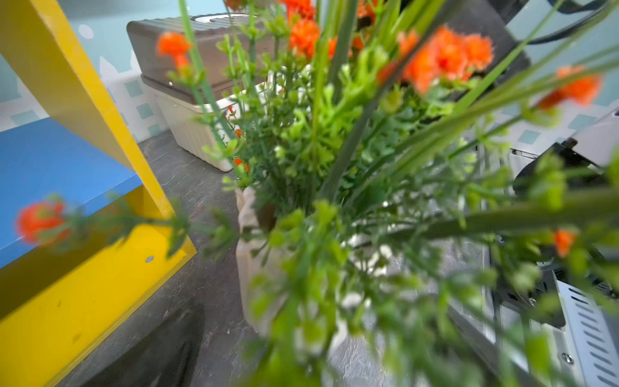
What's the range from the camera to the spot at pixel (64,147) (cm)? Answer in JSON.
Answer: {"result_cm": 23}
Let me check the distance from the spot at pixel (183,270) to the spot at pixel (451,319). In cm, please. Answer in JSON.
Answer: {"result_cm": 31}
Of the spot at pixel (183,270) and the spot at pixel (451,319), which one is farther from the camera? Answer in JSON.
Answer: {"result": "spot at pixel (183,270)"}
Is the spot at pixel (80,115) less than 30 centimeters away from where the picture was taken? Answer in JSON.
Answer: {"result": true}
